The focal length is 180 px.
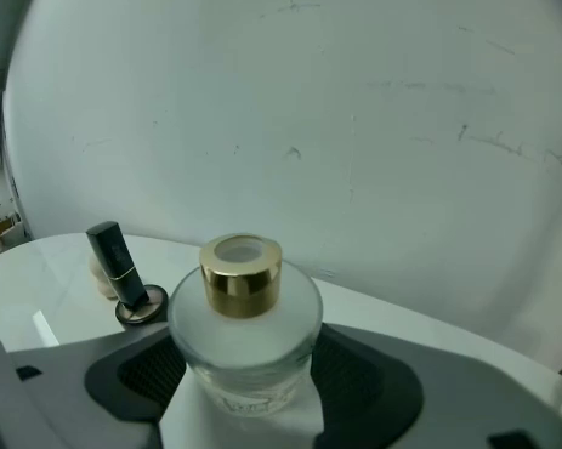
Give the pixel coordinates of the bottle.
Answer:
[247, 317]

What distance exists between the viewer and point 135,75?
159mm

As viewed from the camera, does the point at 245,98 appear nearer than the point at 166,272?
Yes

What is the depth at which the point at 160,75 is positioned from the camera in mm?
155

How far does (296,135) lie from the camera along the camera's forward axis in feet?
0.520

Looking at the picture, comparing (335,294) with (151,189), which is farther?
(151,189)

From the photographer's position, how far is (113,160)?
0.711ft

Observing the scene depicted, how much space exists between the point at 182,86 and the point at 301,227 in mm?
205

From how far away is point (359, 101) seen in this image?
0.447ft

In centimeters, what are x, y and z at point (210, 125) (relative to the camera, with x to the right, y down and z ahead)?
(-7.0, -10.5, 16.9)

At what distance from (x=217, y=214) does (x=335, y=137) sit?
147mm

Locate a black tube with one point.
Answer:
(114, 265)

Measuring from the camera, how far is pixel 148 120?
18.0cm

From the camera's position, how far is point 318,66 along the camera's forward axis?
131mm

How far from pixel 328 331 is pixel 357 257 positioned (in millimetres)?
122

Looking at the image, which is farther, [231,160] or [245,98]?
[231,160]

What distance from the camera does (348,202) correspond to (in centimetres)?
17.0

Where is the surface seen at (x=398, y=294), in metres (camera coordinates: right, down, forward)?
(0.135, 0.076, 0.188)

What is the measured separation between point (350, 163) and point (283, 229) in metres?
0.091
